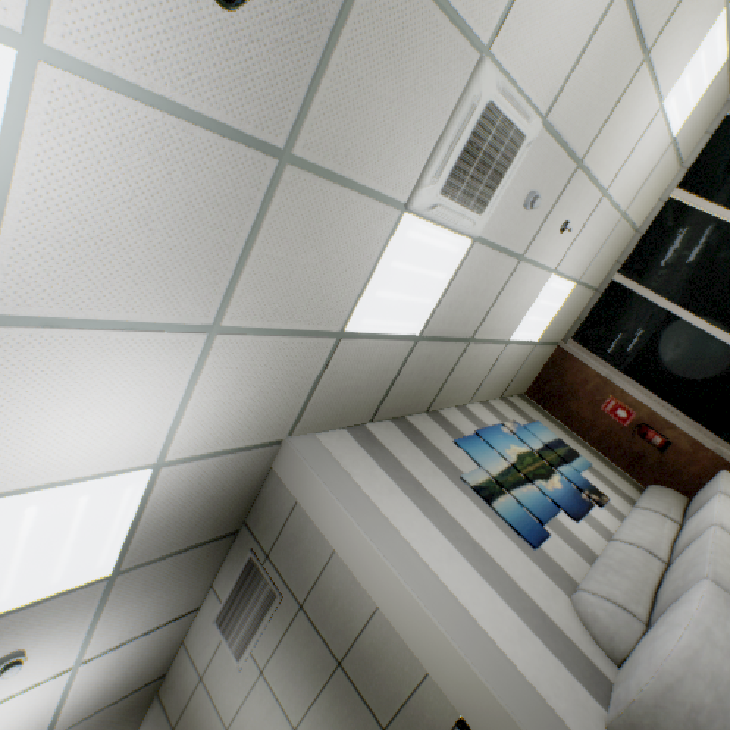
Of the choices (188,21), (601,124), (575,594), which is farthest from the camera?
(601,124)

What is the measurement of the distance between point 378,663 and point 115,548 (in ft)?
6.18

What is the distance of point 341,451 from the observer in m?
4.01

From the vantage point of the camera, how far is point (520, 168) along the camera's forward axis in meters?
3.57

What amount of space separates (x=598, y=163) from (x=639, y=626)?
4044mm

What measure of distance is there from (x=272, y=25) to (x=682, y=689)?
3948 mm

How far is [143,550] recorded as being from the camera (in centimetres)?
349

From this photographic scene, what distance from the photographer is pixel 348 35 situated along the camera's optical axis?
6.80 feet

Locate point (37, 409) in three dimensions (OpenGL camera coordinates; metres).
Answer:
(-1.48, -0.19, -2.31)

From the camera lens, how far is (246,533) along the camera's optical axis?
4175 mm

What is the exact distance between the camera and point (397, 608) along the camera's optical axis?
10.2 feet

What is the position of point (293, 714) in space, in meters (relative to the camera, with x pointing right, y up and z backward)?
(-0.53, -2.66, -3.82)

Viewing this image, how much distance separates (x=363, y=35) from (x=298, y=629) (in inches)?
155

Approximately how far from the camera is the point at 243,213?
232 cm

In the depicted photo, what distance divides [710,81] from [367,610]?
6553 mm

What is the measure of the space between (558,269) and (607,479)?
2932 millimetres

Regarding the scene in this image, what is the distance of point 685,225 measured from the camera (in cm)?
616

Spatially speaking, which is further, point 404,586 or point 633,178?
point 633,178

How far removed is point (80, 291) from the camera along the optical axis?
2.08 meters

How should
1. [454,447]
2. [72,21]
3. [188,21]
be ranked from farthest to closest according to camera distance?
[454,447] → [188,21] → [72,21]

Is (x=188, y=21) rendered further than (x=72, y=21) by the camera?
Yes

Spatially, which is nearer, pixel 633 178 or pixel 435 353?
pixel 435 353

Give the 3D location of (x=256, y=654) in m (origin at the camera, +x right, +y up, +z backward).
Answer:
(-0.87, -2.36, -4.11)
